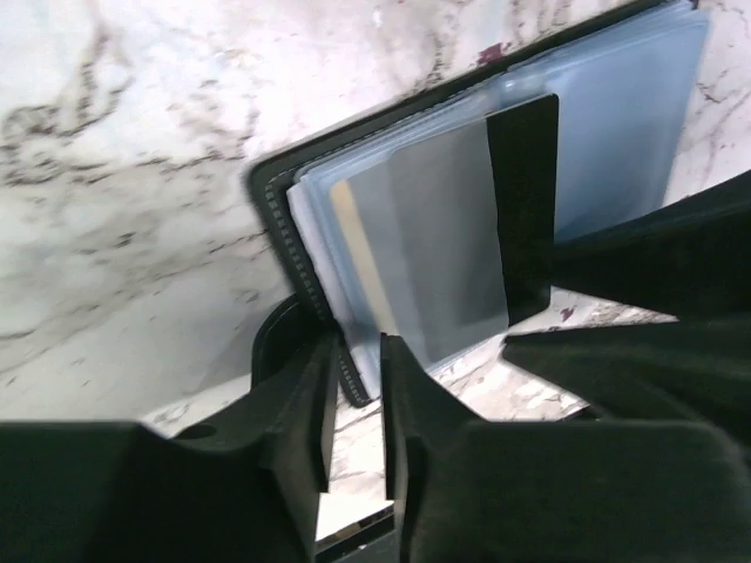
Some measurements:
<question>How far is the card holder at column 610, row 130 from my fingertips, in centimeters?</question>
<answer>~11.0cm</answer>
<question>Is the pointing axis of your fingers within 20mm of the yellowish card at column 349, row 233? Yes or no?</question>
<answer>No</answer>
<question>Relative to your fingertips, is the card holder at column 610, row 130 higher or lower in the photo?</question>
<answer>Higher</answer>
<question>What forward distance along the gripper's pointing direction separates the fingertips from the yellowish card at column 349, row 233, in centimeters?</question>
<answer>~1.3cm</answer>
